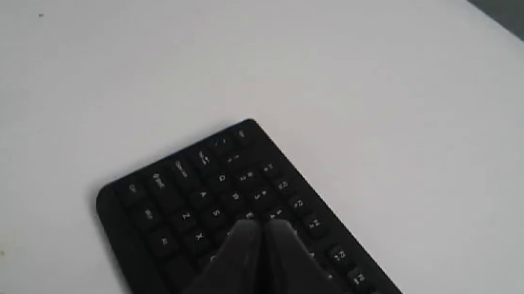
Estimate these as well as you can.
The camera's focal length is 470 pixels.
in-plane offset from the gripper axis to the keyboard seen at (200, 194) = left 4.0 cm / down 7.8 cm
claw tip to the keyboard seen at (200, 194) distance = 22.5 cm
